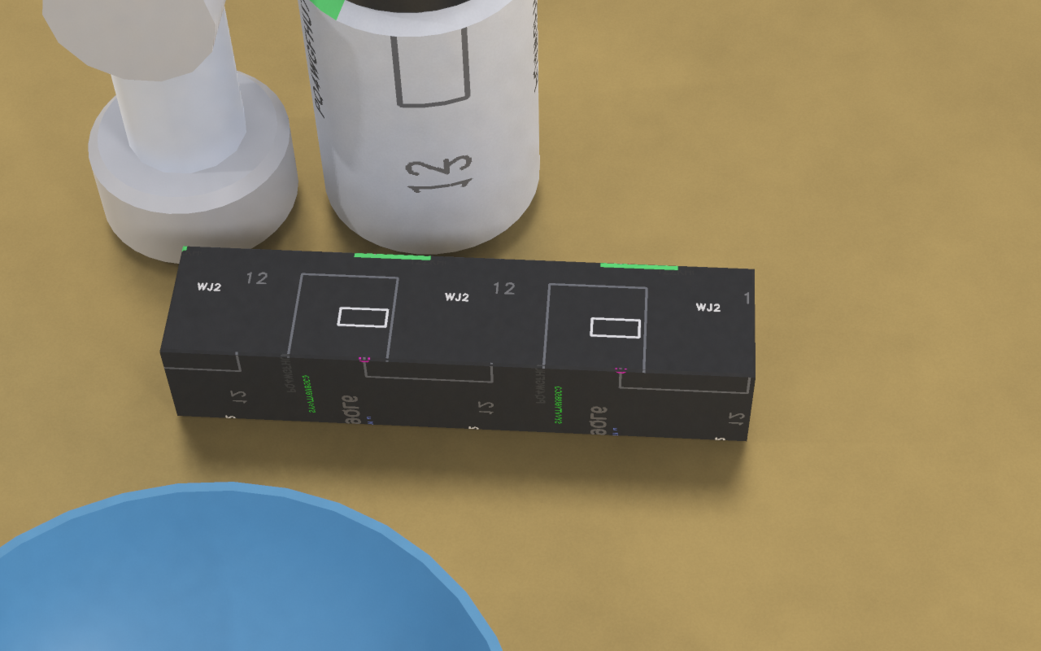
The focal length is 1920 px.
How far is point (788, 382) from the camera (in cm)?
64.4
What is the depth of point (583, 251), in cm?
68.0
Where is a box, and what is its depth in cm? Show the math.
Position in the image: (462, 342)
Opposite edges: (164, 331), (755, 355)
Size in pixels = sqrt((755 - 164)^2 + (355 - 331)^2) = 591 px
Real size: about 18.8 cm
Depth = focal length * real size / size in pixels = 1920 * 18.8 / 591 = 61.1 cm
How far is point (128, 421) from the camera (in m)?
0.639
